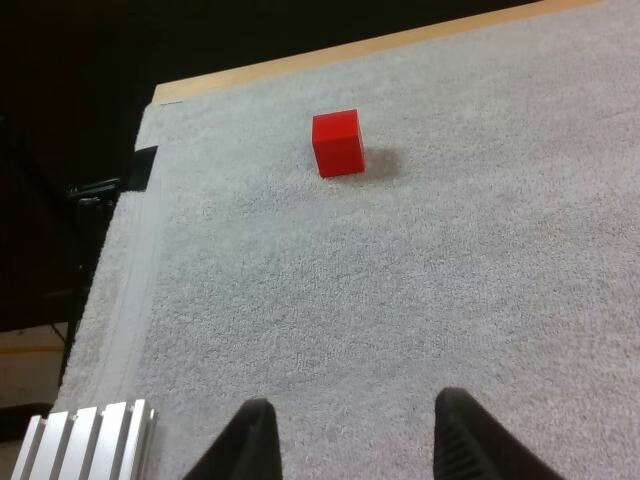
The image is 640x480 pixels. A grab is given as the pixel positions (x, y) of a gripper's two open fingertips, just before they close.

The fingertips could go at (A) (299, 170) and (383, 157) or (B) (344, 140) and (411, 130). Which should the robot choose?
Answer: A

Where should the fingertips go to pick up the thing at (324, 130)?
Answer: [[307, 158], [375, 147]]

